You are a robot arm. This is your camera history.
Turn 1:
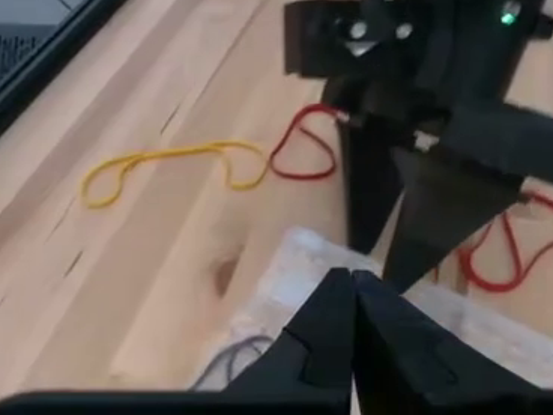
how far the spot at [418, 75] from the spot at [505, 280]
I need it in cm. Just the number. 13
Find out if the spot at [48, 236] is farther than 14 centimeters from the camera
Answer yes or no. Yes
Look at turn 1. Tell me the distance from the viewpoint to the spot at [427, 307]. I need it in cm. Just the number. 26
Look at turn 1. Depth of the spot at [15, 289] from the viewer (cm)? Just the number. 30
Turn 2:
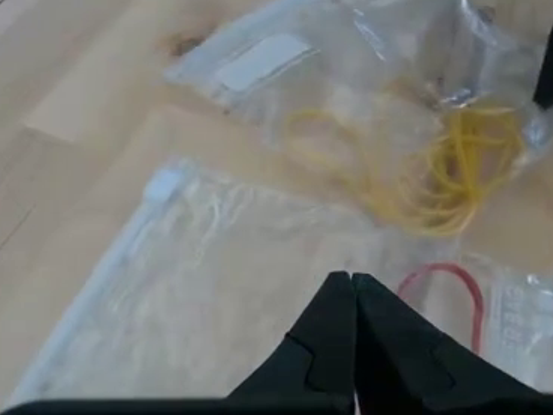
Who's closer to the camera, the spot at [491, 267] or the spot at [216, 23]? spot at [491, 267]
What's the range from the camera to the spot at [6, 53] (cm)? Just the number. 22
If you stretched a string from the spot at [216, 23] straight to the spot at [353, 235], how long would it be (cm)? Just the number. 13
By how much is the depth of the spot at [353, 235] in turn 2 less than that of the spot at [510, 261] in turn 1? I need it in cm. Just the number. 8
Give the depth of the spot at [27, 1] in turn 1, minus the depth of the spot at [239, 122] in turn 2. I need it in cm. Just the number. 195
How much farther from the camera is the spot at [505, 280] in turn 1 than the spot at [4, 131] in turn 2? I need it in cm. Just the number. 6
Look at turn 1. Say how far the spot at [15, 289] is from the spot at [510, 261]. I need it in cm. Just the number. 29
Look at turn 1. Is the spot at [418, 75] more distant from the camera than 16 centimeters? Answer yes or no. Yes
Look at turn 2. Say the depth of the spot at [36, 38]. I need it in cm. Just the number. 23
